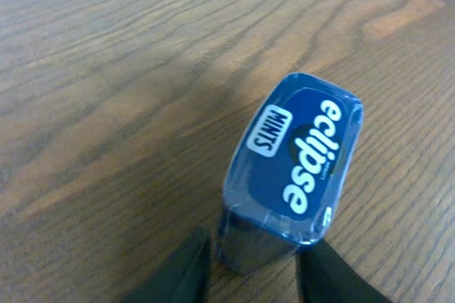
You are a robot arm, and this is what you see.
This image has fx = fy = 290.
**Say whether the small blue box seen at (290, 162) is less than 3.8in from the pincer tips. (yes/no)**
Yes

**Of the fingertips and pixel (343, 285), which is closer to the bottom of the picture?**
Pixel (343, 285)

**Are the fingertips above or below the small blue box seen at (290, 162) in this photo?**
Below

